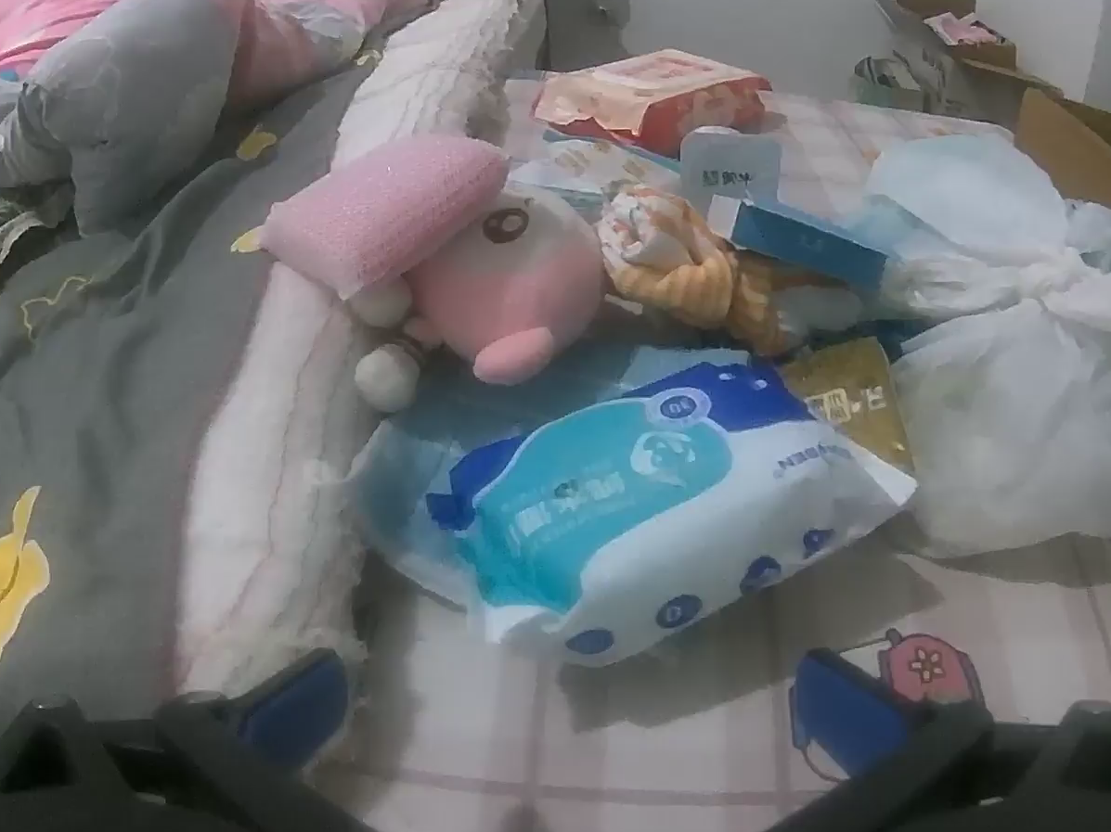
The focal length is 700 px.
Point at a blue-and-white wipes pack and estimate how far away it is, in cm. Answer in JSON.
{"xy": [657, 510], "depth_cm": 19.2}
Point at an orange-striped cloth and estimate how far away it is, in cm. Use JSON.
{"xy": [693, 267], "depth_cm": 28.7}
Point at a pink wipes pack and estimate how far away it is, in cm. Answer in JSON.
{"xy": [648, 93], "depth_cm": 45.3}
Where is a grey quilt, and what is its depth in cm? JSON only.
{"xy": [53, 381], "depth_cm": 27.0}
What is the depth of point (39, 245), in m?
0.415
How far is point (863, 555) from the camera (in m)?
0.253
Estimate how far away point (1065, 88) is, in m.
1.166
